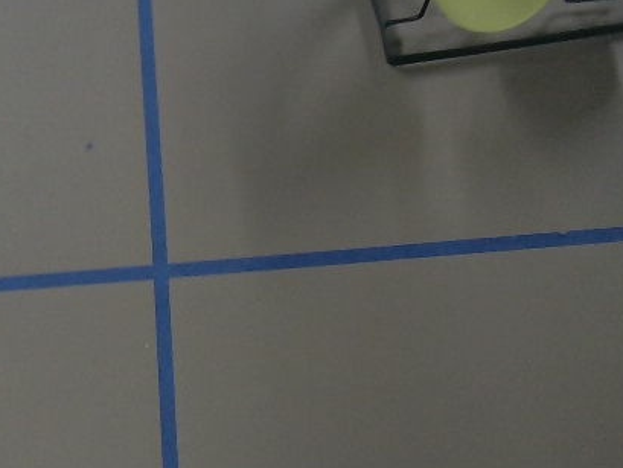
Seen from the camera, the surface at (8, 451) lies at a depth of 441 millimetres.
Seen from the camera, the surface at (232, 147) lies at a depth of 468 millimetres.
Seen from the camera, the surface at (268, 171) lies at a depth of 466 millimetres.
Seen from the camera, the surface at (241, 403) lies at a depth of 445 millimetres.
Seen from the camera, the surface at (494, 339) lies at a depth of 451 millimetres.
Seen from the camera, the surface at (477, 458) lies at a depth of 441 millimetres.
